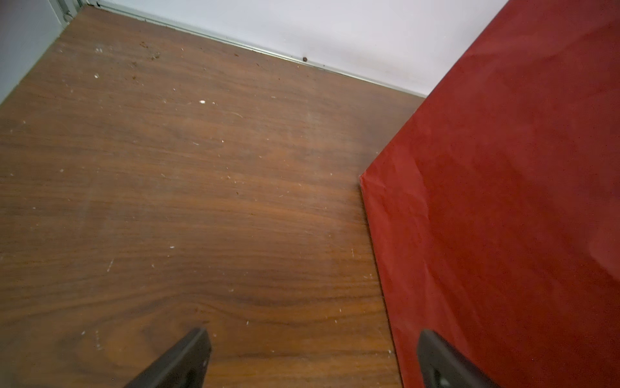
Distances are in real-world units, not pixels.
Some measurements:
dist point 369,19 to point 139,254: 440 mm
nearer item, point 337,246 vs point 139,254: Point 139,254
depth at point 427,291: 167 mm
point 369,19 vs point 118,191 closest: Point 118,191
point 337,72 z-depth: 415 mm
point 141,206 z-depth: 187 mm
